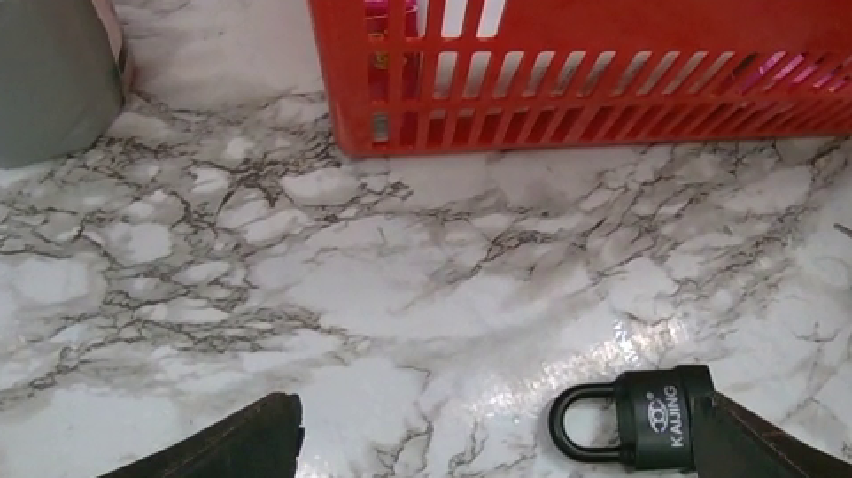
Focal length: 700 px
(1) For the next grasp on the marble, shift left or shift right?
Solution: Left.
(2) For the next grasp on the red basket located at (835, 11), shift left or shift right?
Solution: Right.
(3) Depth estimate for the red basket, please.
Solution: Around 31.3 centimeters.
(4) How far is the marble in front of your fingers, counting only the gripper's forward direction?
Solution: Around 16.2 centimeters.
